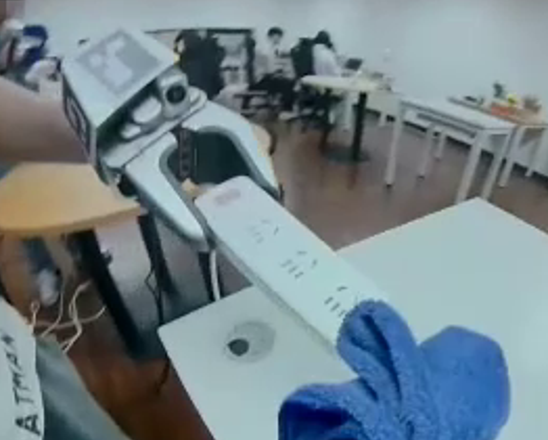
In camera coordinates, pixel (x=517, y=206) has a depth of 2438 mm.
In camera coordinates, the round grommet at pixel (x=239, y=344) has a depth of 395 mm.
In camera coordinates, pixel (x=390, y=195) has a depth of 2657 mm.
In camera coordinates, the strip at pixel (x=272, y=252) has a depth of 229 mm.
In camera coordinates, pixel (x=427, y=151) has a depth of 3086 mm.
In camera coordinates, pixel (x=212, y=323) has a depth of 433 mm.
